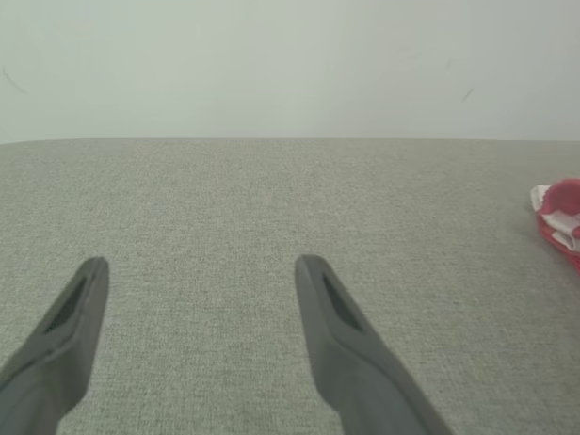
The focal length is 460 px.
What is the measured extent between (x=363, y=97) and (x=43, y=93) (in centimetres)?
42.4

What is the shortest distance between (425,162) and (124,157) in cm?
25.8

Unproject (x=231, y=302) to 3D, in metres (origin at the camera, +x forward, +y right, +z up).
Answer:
(0.239, -0.031, -0.045)

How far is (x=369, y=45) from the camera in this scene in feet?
2.004

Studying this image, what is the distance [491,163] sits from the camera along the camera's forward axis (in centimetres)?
42.5

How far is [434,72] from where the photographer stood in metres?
0.637

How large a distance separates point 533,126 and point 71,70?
61.7 cm

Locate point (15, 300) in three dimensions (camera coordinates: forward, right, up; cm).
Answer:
(22.7, -15.1, -4.6)

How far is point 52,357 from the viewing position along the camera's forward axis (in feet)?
0.248

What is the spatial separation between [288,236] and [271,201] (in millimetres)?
46

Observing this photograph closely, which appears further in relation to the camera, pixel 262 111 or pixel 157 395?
pixel 262 111

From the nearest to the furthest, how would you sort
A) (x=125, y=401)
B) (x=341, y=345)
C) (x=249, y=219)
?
(x=341, y=345)
(x=125, y=401)
(x=249, y=219)

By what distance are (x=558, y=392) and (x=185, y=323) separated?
171 millimetres

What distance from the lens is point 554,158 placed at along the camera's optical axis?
449 mm

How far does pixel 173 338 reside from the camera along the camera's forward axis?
0.216 metres

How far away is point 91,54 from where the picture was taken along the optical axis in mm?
563

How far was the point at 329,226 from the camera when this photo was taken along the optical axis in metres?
0.305

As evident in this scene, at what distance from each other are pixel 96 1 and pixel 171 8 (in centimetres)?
9.2

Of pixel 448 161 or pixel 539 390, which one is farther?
pixel 448 161

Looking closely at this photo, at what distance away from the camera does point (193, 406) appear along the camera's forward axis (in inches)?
7.44

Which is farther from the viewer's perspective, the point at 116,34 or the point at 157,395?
the point at 116,34

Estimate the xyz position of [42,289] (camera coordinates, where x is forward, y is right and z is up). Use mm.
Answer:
(236, -139, -40)

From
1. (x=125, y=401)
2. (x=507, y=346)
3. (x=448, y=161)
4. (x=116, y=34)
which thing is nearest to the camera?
(x=125, y=401)
